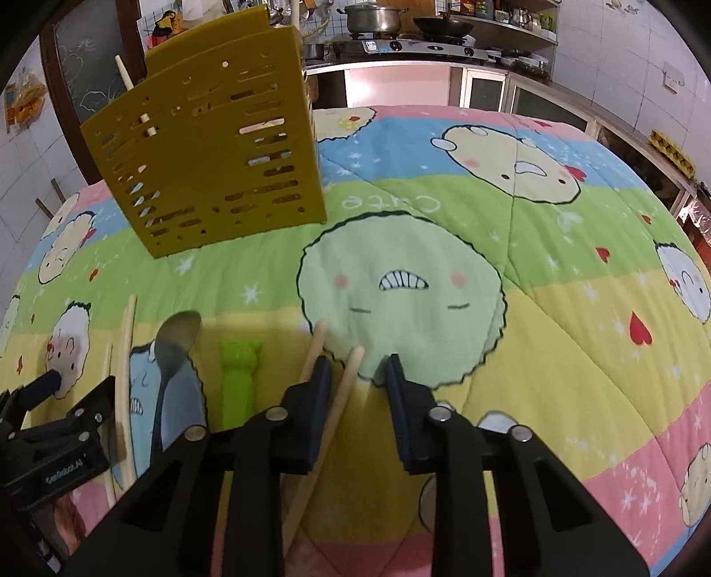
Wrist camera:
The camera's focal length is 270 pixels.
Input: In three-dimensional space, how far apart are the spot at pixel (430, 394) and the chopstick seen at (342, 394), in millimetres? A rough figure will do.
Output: 43
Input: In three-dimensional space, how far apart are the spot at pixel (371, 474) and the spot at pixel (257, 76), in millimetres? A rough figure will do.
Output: 193
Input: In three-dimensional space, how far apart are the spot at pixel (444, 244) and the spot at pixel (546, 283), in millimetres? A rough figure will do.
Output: 69
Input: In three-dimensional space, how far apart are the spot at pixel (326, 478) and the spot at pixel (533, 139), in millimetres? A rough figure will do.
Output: 379
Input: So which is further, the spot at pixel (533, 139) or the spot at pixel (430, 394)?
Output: spot at pixel (533, 139)
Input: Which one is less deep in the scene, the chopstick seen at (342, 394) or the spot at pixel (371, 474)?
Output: spot at pixel (371, 474)
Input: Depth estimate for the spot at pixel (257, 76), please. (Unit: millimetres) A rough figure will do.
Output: 101
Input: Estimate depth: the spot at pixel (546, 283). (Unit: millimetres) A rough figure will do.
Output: 135
